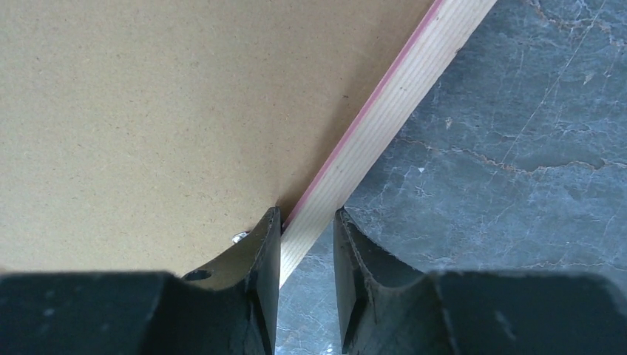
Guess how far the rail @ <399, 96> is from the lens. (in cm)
12.4 centimeters
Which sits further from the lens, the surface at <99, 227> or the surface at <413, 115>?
the surface at <99, 227>
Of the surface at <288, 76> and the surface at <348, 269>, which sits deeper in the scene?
the surface at <288, 76>
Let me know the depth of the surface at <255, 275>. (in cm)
7.4 centimeters
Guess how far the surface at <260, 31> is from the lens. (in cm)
12.2 centimeters
